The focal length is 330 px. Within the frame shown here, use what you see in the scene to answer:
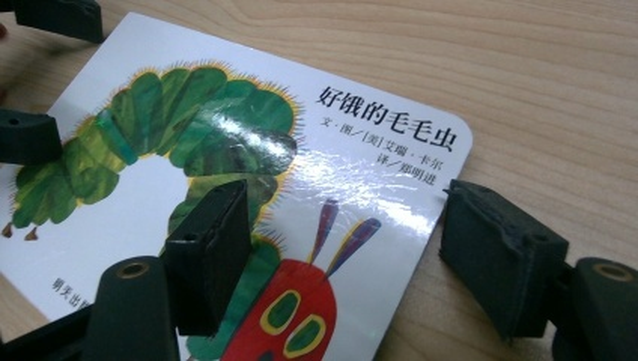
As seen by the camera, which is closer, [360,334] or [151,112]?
[360,334]

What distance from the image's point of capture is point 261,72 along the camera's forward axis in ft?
0.437

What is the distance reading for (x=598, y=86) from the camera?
0.114m

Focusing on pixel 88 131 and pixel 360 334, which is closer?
pixel 360 334

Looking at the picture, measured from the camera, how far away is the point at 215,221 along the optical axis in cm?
7.1

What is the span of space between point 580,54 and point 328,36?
0.099 m

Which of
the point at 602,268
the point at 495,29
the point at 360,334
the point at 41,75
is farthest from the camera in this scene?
the point at 41,75

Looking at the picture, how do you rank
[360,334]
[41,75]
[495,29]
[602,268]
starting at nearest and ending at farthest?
[602,268] → [360,334] → [495,29] → [41,75]

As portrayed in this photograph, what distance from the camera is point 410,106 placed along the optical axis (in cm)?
11.5

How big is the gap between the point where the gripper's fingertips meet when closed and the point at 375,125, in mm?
30

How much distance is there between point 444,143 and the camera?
0.353 ft

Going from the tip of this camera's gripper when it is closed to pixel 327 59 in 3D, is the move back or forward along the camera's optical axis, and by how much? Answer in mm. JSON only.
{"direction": "forward", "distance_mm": 34}

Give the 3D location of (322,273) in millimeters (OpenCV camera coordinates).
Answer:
(2, 29, 102)

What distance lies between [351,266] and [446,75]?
0.277 feet

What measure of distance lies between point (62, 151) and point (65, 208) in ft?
0.089

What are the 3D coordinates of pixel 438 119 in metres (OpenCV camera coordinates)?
(0.041, -0.021, 0.111)

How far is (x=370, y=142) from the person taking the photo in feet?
0.372

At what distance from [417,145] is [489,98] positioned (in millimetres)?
38

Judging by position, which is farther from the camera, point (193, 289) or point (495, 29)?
point (495, 29)

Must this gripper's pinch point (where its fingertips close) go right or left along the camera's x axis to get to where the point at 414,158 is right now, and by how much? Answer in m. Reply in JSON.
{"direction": "right", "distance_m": 0.023}

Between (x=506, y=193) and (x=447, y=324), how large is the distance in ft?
0.154

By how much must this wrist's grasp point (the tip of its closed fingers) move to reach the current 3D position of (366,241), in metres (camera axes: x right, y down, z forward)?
(0.006, 0.011, -0.010)

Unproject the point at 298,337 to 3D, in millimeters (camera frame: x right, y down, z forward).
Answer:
(-6, 47, 97)

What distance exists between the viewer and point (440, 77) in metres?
0.129

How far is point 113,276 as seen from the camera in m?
0.060

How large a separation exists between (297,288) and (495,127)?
9.0cm

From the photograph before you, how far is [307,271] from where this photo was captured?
10.3cm
